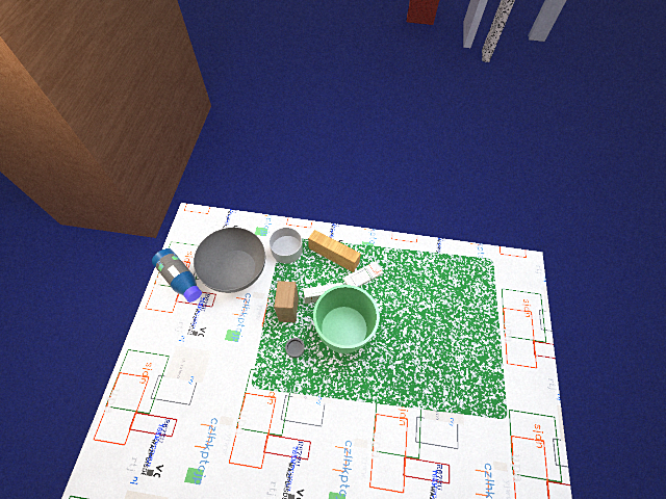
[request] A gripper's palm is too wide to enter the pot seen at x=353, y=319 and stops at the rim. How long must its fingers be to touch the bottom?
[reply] Around 74 millimetres
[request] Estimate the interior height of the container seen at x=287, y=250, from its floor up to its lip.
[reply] Around 32 millimetres
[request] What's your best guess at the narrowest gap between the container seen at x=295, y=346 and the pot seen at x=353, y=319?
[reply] Around 31 millimetres
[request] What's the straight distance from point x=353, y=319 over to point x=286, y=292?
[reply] Around 142 millimetres
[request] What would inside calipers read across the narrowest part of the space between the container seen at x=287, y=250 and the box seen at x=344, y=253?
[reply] Around 12 millimetres
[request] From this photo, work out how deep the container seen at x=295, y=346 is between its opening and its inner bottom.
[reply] Around 10 millimetres
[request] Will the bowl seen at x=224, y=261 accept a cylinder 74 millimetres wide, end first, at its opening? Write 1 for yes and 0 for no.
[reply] 1
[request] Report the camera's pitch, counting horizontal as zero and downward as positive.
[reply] Around 62 deg
